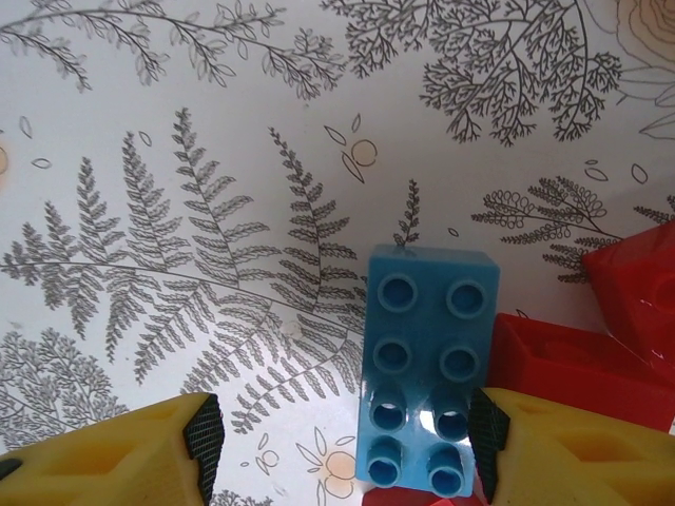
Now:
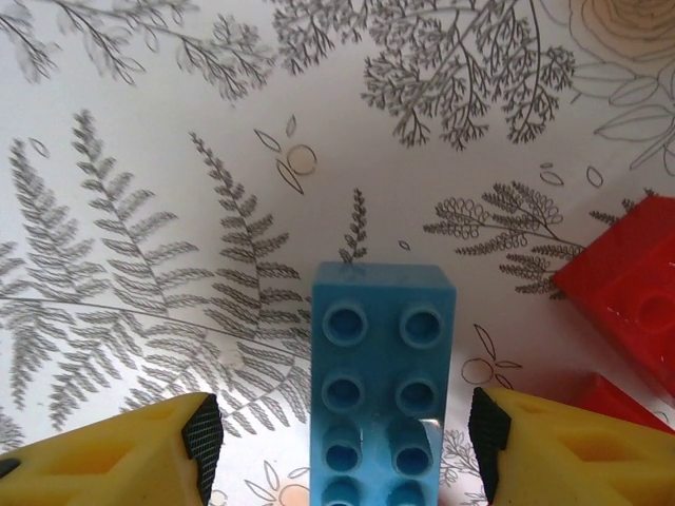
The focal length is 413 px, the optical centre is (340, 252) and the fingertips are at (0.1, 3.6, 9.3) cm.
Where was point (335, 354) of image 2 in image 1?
[387, 321]
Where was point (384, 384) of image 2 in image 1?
[429, 350]
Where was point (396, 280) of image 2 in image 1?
[444, 259]
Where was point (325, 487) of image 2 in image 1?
[371, 446]
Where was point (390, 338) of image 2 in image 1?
[437, 309]
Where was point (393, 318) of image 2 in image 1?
[441, 291]
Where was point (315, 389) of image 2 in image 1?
[367, 352]
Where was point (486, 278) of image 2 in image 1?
[529, 265]
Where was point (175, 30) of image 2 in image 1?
[263, 41]
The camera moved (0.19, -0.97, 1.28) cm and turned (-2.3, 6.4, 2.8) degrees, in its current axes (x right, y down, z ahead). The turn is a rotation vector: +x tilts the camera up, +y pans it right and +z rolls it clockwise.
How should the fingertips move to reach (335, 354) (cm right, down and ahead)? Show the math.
Same point in image 1: (387, 321)
Lens distortion: small
With the camera's turn undone = (387, 321) rotated by (2.3, -6.4, -2.8) degrees = (343, 302)
Disparity in y = 302 - 354 = -52 px
Pixels from centre = 302 - 252 = 50 px
Depth = (focal length * move down - pixels from centre * move ahead) / disparity = (413 * (-0.97) - 50 * 1.28) / (-52) = (-400.61 - 64) / (-52) = -464.61 / (-52) = 8.9 cm
Right of the camera = (x - centre x) * depth / focal length = (335 - 340) * 8.9 / 413 = -0.1 cm
Down from the camera = (y - centre y) * depth / focal length = (354 - 252) * 8.9 / 413 = 2.2 cm
Offset = (right, down, depth) - fingertips = (-0.1, 2.2, 8.9) - (0.1, 3.6, 9.3) = (-0.2, -1.4, -0.4) cm
Between the fingers? maybe
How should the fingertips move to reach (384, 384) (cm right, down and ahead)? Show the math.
Same point in image 1: (429, 350)
Lens distortion: small
With the camera's turn undone = (429, 350) rotated by (2.3, -6.4, -2.8) degrees = (385, 328)
Disparity in y = 328 - 384 = -56 px
Pixels from centre = 328 - 252 = 76 px
Depth = (focal length * move down - pixels from centre * move ahead) / disparity = (413 * (-0.97) - 76 * 1.28) / (-56) = (-400.61 - 97.28) / (-56) = -497.89 / (-56) = 8.9 cm
Right of the camera = (x - centre x) * depth / focal length = (384 - 340) * 8.9 / 413 = 0.9 cm
Down from the camera = (y - centre y) * depth / focal length = (384 - 252) * 8.9 / 413 = 2.8 cm
Offset = (right, down, depth) - fingertips = (0.9, 2.8, 8.9) - (0.1, 3.6, 9.3) = (0.8, -0.8, -0.4) cm
Between the fingers? yes
